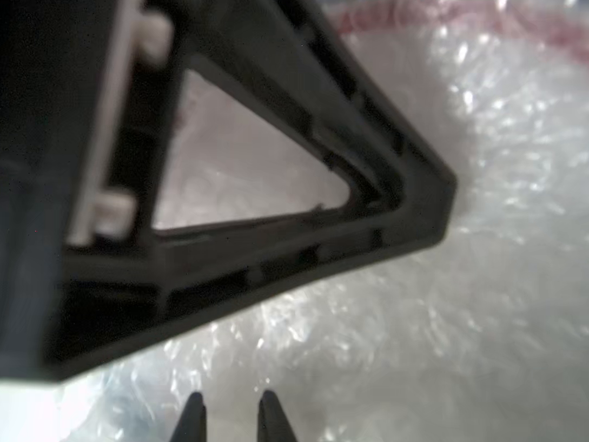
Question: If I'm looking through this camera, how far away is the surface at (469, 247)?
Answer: About 95 millimetres

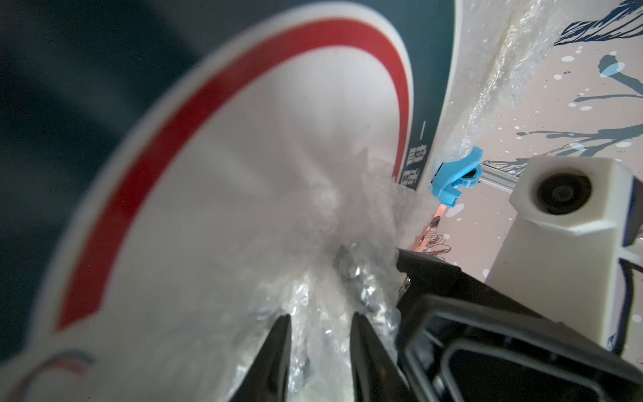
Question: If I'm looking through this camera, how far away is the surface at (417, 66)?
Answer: About 85 millimetres

